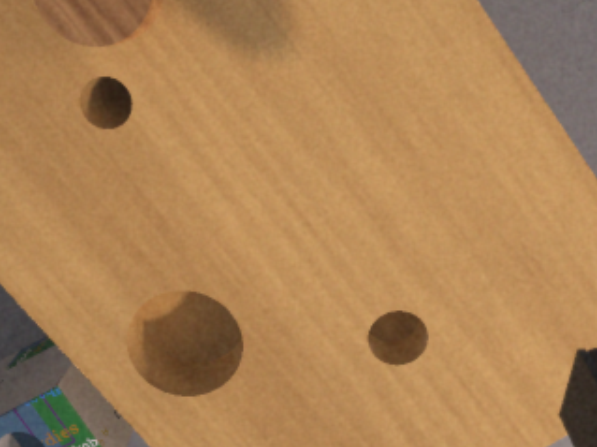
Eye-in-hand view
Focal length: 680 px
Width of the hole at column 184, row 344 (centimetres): 3
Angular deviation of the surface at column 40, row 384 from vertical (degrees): 0
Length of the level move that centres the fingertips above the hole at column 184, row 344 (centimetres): 4
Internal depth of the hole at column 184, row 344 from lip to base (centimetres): 2
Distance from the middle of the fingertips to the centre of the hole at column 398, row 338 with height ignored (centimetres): 4
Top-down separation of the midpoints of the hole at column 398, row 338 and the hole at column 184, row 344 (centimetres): 6
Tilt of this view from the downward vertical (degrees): 18
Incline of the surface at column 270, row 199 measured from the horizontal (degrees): 0
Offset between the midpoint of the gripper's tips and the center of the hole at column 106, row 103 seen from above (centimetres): 6
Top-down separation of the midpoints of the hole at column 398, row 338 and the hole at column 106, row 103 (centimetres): 10
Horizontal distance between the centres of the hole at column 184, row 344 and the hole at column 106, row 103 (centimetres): 7
